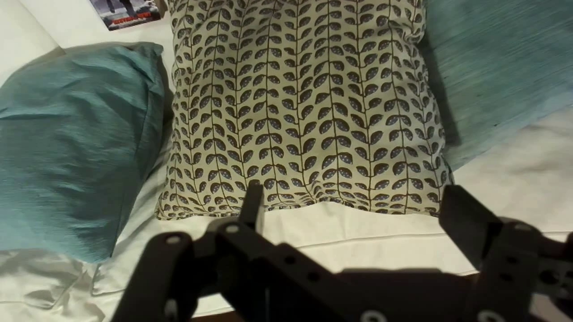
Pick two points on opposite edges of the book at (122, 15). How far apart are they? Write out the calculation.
Real size ≈ 10.8 cm
Edge pixels: (99, 15), (160, 15)
Apparent size = 160 − 99 = 61 px
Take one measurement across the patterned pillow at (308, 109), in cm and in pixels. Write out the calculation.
Real size ≈ 38.4 cm
Edge pixels: (173, 109), (437, 109)
Apparent size = 437 − 173 = 264 px
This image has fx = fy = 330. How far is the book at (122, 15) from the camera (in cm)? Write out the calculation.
Distance from the camera = focal length × real size / apparent size = 330 × 10.8 / 61 = 58.4 cm
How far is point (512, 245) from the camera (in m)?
0.098
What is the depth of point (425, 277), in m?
0.093
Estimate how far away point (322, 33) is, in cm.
44.6
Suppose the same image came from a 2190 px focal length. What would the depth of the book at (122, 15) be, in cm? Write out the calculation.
Distance from the camera = focal length × real size / apparent size = 2190 × 10.8 / 61 = 387.7 cm
